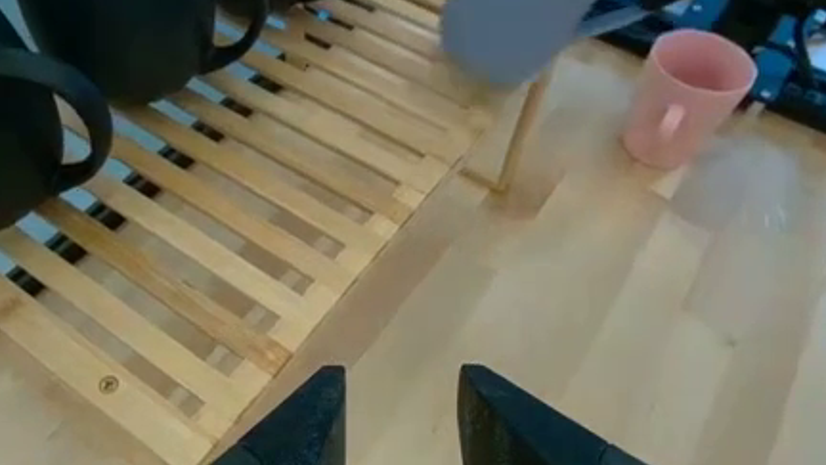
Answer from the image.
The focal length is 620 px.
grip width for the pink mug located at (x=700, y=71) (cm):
7.8
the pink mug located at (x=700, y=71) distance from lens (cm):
56.6
